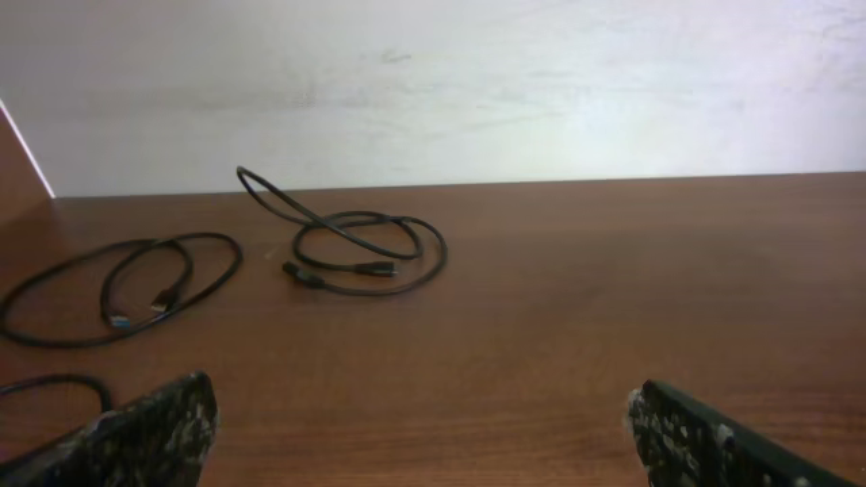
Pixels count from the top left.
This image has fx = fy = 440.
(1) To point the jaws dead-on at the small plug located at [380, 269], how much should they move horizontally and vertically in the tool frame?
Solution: The sideways and vertical offset from the gripper's axis to the small plug located at [380, 269] is 53 mm left and 144 mm down.
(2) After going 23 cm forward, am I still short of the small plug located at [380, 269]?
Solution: yes
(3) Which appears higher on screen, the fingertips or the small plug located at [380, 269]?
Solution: The small plug located at [380, 269] is higher in the picture.
